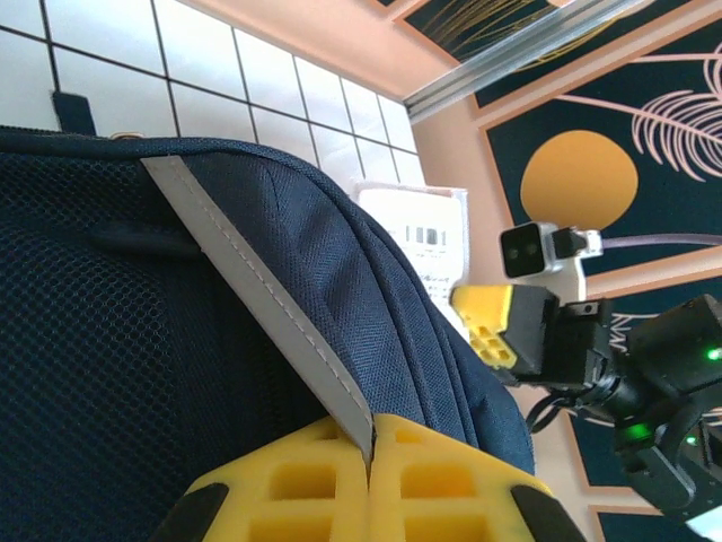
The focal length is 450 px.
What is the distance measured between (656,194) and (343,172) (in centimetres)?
48.4

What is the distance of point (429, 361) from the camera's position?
0.438ft

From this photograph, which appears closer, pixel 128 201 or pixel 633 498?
pixel 128 201

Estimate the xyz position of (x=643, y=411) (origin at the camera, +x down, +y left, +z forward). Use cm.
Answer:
(10.8, -22.3, 34.6)

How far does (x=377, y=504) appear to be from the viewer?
6.0 cm

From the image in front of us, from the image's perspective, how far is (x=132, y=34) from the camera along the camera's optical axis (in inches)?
16.26

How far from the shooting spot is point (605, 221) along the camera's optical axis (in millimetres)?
727

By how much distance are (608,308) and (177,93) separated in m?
0.42

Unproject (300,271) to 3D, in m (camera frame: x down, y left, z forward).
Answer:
(0.000, 0.014, 0.107)

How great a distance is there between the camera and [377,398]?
0.11 metres

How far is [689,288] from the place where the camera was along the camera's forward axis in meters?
0.67

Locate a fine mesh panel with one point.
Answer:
(103, 374)

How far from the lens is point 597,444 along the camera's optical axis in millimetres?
754

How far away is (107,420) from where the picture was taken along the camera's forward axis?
10.3 cm

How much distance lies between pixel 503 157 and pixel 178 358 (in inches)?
31.75

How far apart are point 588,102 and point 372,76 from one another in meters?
0.36

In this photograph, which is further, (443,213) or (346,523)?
(443,213)

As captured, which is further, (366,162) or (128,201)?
(366,162)
